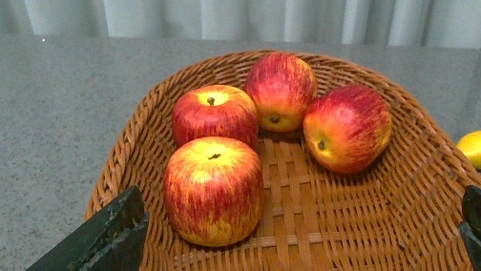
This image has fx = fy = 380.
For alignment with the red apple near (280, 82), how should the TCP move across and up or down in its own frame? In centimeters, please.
The alignment correction needed for the red apple near (280, 82) in the gripper frame is 0.7 centimeters right and 7.9 centimeters down.
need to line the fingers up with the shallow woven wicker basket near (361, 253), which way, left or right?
For the shallow woven wicker basket near (361, 253), it's right.
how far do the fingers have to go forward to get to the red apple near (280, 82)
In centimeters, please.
23.1 centimeters forward.
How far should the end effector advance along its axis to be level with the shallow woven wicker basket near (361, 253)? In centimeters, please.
9.6 centimeters in the pointing direction.
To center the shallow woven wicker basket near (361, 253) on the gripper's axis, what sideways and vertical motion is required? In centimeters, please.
To center the shallow woven wicker basket near (361, 253) on the tool axis, the gripper moves 5.8 centimeters right and 14.2 centimeters down.
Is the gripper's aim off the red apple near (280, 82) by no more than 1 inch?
no
